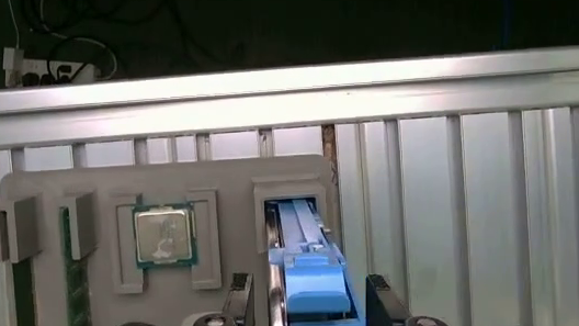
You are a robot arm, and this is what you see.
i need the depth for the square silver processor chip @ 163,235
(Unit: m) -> 0.256 m.
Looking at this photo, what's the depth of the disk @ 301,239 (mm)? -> 161 mm.
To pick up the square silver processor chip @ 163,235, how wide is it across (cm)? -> 3.5 cm.
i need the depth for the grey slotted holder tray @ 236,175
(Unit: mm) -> 268 mm.
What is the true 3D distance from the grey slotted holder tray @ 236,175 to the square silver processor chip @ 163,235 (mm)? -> 56 mm.
